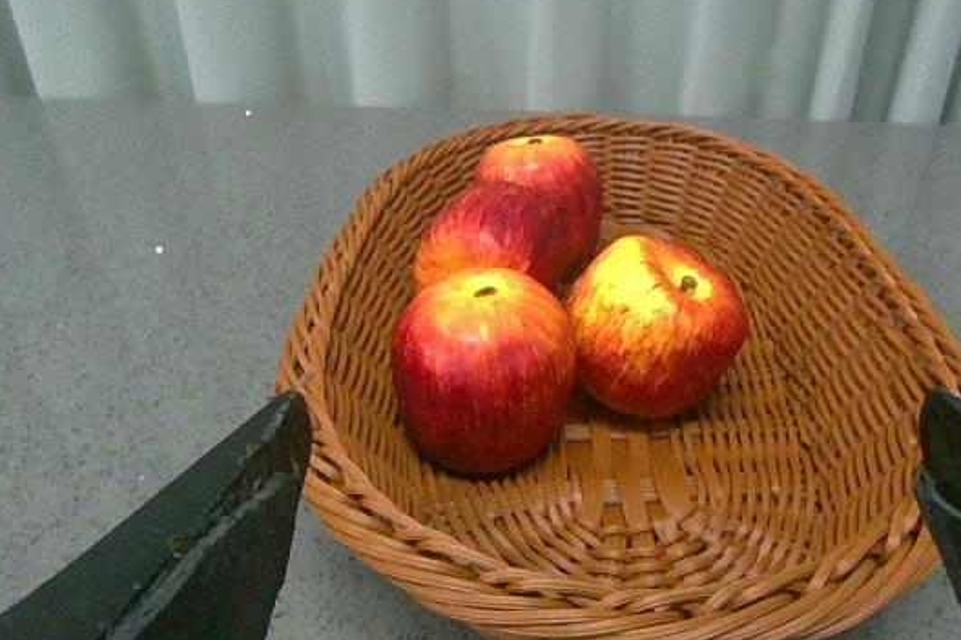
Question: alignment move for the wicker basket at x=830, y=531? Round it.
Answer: 9 cm to the right / 13 cm down.

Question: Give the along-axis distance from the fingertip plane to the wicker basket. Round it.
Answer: Approximately 8 cm.

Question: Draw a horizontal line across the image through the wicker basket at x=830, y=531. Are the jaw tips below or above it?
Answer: Above.

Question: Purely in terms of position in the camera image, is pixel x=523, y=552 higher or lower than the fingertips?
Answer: Lower.

